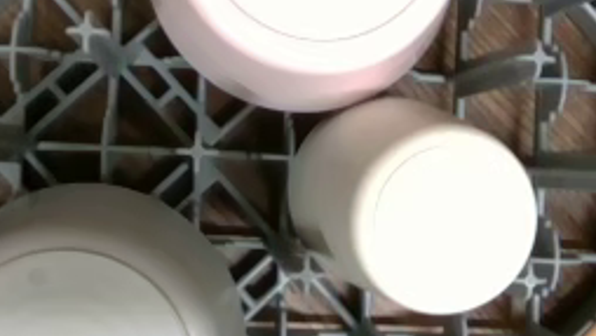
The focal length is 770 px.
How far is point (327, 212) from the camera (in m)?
0.249
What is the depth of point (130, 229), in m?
0.251
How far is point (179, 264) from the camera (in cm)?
25.2
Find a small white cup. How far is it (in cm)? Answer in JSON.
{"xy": [411, 191], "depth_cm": 22.3}
